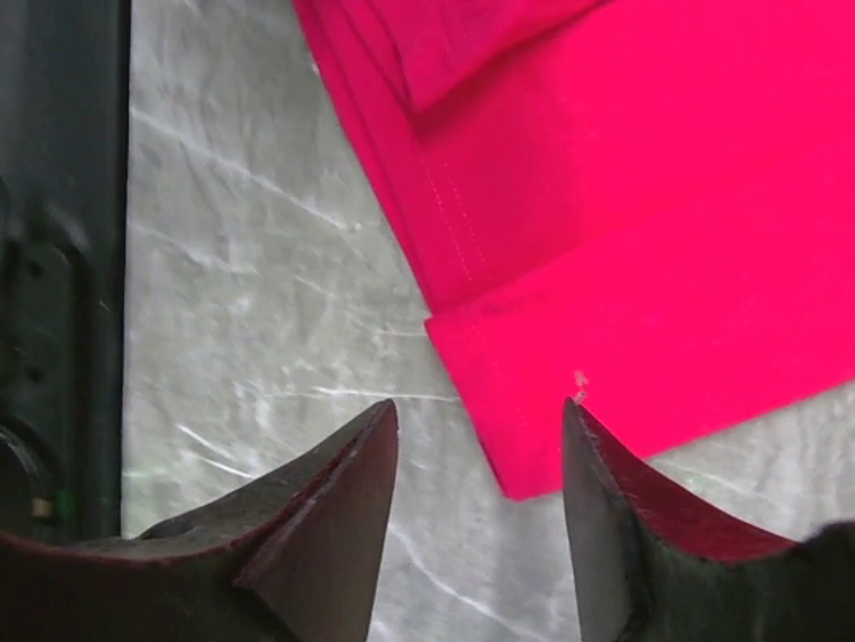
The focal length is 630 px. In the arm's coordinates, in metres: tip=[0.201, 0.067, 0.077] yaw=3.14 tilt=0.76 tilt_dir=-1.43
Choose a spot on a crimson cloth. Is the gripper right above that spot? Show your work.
Crimson cloth: at (696, 185)
Where the gripper would land: (506, 377)
Error right in the picture ≈ 0.060 m
Error up in the picture ≈ 0.061 m
Picture right, in the arm's axes = (cos(yaw), sin(yaw)) = (cos(3.14), sin(3.14)) = (-1.000, 0.002)
Picture up, in the arm's axes = (-sin(yaw), cos(yaw)) = (-0.002, -1.000)
Move = error right × picture right + error up × picture up = 0.060 × (-1.000, 0.002) + 0.061 × (-0.002, -1.000) = (-0.060, -0.061) m
Goal = tip + move = (0.201, 0.067) + (-0.060, -0.061) = (0.141, 0.006) m
Distance to move = √((-0.060)² + (-0.061)²) = 0.086 m
Lined up (within 0.02 m)? 0.086 ≥ 0.02, so no
